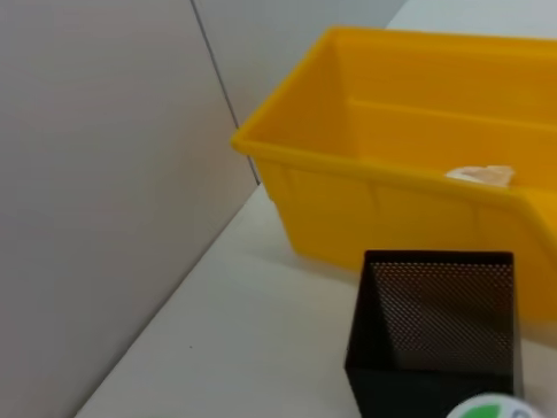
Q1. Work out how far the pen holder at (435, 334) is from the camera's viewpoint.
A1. around 0.389 m

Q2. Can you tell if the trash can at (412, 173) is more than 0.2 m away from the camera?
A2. yes

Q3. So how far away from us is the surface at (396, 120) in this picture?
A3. around 0.528 m

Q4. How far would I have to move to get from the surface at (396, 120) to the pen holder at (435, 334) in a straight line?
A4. around 0.194 m

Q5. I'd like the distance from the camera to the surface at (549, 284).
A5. around 0.386 m

